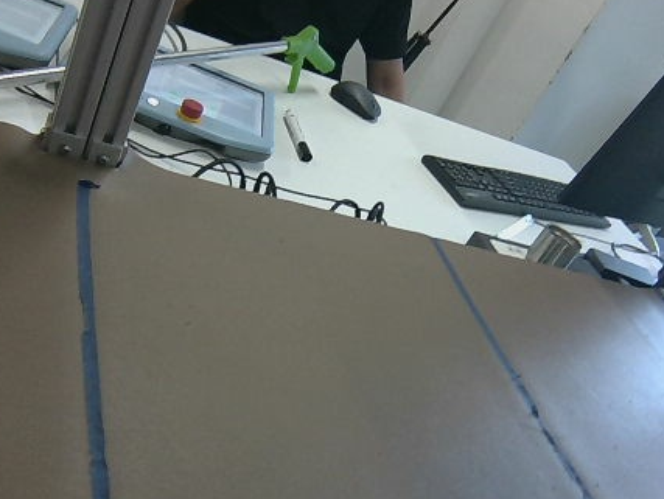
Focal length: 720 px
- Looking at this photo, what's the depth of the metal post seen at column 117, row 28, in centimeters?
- Its depth is about 57.4 cm.
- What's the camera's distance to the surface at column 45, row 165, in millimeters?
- About 614 mm.
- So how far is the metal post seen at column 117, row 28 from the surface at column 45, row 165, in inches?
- The distance is about 5.2 in.
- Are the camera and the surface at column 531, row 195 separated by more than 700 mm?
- yes
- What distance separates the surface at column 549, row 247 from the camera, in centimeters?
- Roughly 99.9 cm from the viewpoint.
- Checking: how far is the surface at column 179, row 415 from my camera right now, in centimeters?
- It's about 46.4 cm away.
